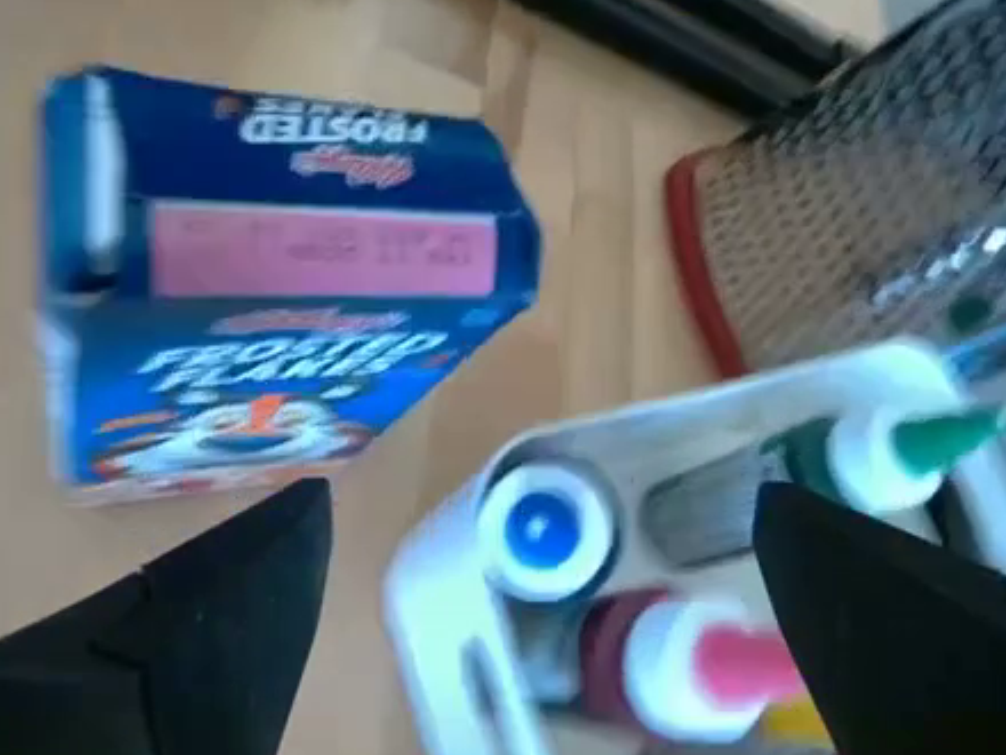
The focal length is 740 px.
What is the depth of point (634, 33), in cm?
35.4
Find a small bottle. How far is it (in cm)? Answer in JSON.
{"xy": [543, 520], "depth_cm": 15.9}
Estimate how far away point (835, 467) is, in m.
0.205
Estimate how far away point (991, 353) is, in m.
0.259
